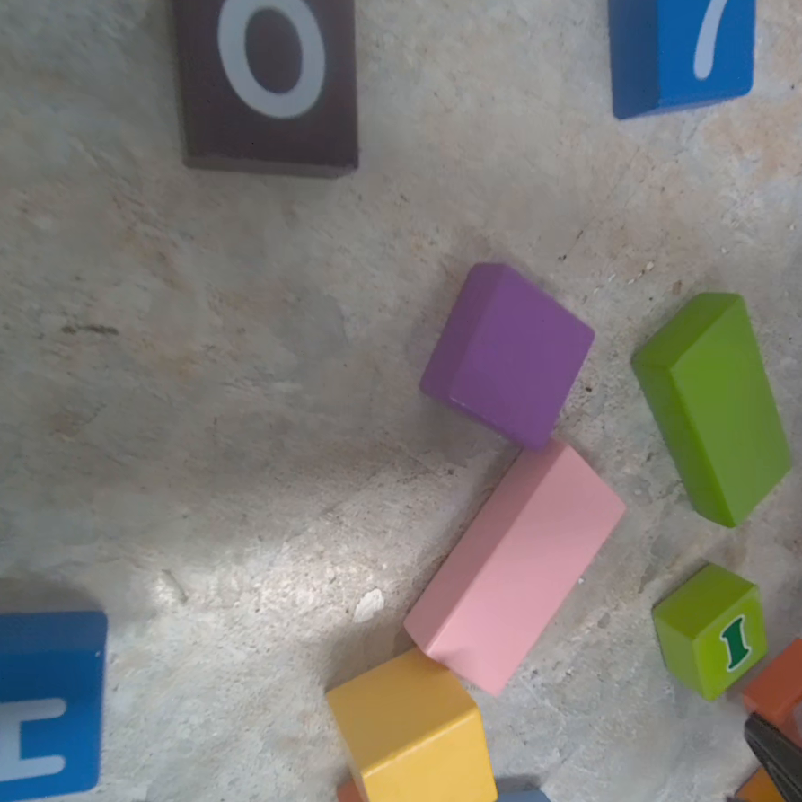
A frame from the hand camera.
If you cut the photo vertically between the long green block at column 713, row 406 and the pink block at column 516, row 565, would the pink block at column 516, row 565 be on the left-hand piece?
yes

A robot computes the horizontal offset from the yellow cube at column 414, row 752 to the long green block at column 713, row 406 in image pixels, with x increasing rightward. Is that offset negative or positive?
positive

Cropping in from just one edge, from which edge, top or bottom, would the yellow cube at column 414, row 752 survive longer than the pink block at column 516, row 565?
top

